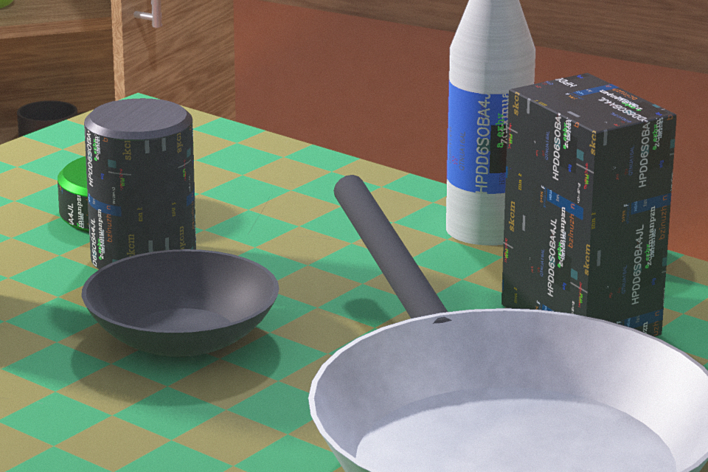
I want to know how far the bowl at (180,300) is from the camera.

1.45 m.

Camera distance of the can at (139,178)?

1.46 m.

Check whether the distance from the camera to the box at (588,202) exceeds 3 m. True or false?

False.

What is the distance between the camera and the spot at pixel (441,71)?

4.03 m.

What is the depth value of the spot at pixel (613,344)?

1.33 m.

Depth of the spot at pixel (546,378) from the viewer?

1.34 m.

